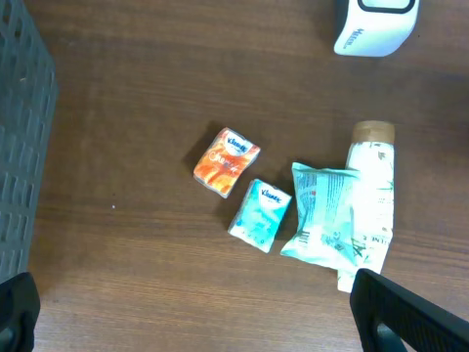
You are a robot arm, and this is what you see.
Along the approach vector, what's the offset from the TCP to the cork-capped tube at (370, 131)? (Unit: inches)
Approx. 12.0 in.
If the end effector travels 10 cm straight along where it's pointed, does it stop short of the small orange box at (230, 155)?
Yes.
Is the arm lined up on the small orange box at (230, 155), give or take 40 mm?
No.
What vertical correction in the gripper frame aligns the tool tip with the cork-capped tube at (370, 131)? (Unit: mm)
Down 49 mm.
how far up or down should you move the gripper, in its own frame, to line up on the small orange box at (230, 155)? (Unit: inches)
Down 3.1 in.
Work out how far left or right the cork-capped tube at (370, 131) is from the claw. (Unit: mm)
Right 213 mm.
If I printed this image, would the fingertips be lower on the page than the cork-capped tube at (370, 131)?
Yes.
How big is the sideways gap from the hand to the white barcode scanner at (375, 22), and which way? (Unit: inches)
Right 9.0 in.
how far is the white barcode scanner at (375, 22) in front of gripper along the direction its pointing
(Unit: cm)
Approx. 37.8 cm.
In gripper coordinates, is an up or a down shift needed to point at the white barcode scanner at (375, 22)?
Up.
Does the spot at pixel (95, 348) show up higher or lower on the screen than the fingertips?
Lower.
